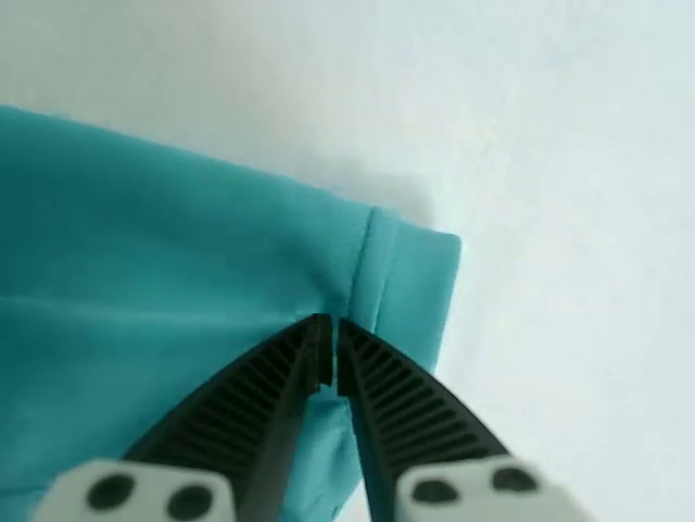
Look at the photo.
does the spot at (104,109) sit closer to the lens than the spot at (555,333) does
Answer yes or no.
yes
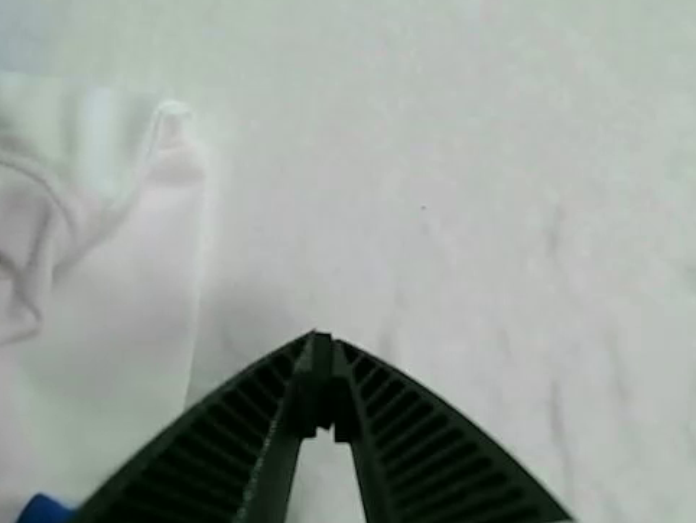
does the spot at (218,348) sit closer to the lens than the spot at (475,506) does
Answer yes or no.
no
